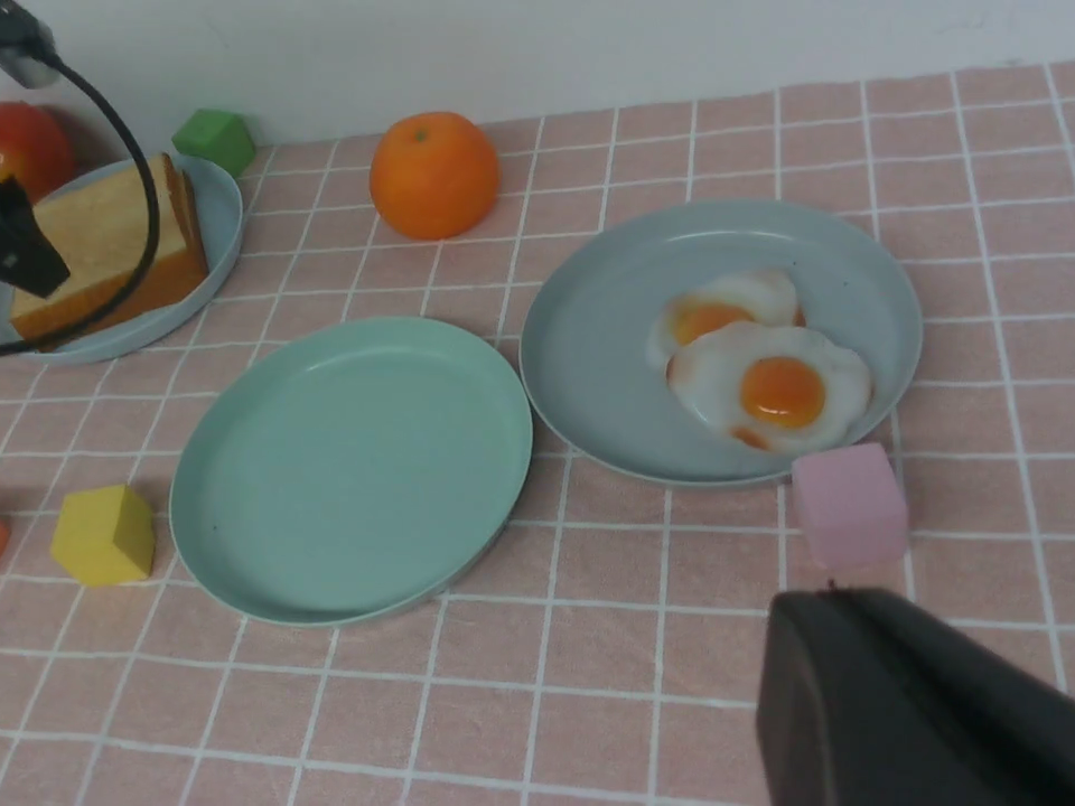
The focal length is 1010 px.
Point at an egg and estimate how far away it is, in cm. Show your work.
Pixel: (772, 384)
Endpoints: (678, 351), (860, 417)
Span in pixels = √((860 − 678)² + (417 − 351)²) = 194 px
Actual span ≈ 8.6 cm
Depth = focal length × actual span ÷ span in pixels = 1010 × 8.6 ÷ 194 = 44.8 cm
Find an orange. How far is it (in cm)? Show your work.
Pixel: (433, 163)
Endpoints: (370, 175), (498, 175)
Span in pixels = 498 − 370 = 128 px
Actual span ≈ 7.5 cm
Depth = focal length × actual span ÷ span in pixels = 1010 × 7.5 ÷ 128 = 59.2 cm
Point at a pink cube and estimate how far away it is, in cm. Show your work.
Pixel: (851, 507)
Endpoints: (839, 449), (863, 564)
Span in pixels = √((863 − 839)² + (564 − 449)²) = 117 px
Actual span ≈ 4.7 cm
Depth = focal length × actual span ÷ span in pixels = 1010 × 4.7 ÷ 117 = 40.6 cm
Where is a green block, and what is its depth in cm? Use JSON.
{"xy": [214, 138], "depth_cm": 69.1}
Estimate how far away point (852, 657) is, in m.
0.094
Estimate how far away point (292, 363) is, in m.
0.568
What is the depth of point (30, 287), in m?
0.539
